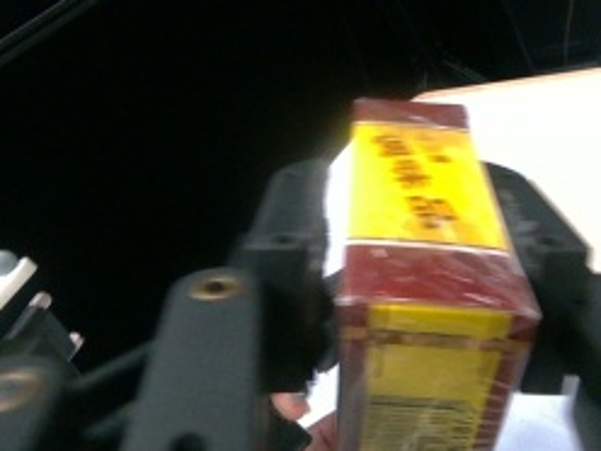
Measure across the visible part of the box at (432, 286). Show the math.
True span ≈ 2.5 cm
Edges: (340, 286), (529, 286)
Apparent span = 529 − 340 = 189 px
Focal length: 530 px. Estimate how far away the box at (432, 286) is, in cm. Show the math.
Distance = focal length × true span ÷ apparent span = 530 × 2.5 ÷ 189 = 7.0 cm
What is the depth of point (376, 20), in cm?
153.8
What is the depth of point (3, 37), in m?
1.025
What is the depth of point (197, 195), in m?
1.233
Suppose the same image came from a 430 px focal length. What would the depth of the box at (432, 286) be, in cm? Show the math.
Distance = focal length × true span ÷ apparent span = 430 × 2.5 ÷ 189 = 5.7 cm
